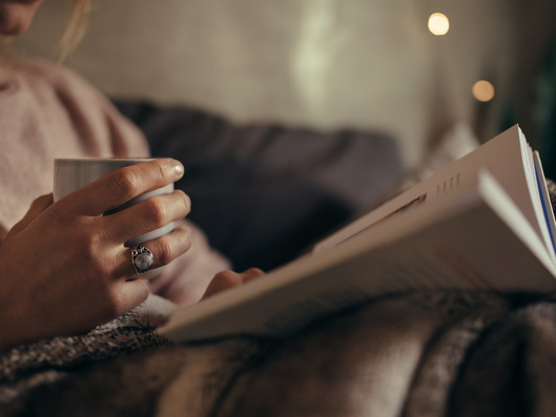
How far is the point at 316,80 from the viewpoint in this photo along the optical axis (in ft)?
5.47

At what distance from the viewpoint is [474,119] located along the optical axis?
201 centimetres

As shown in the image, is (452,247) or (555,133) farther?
(555,133)

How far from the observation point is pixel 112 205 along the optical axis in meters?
0.42

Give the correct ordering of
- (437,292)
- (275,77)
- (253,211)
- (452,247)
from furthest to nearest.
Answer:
1. (275,77)
2. (253,211)
3. (437,292)
4. (452,247)

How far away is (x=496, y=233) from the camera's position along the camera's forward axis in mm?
265

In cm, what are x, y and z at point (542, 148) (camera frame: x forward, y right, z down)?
(174, 97, -22)

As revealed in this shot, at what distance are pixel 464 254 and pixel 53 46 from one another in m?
1.22

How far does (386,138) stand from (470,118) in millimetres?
774

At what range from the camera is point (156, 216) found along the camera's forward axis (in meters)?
0.43

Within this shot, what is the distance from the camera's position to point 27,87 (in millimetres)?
767

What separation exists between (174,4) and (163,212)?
1127 mm

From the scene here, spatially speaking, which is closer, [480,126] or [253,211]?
[253,211]

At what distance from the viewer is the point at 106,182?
42cm

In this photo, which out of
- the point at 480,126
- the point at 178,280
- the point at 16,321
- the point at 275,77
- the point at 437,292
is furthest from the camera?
the point at 480,126

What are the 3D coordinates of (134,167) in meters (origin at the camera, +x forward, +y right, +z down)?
(0.43, -0.13, -0.04)

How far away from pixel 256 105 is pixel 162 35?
0.36 m

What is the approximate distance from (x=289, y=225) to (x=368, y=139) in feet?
1.55

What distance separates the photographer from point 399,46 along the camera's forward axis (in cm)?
181

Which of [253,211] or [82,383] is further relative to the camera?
[253,211]

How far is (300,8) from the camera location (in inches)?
63.3

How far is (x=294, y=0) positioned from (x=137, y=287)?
1390mm

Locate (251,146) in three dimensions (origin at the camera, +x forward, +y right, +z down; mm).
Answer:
(1171, -63, -150)
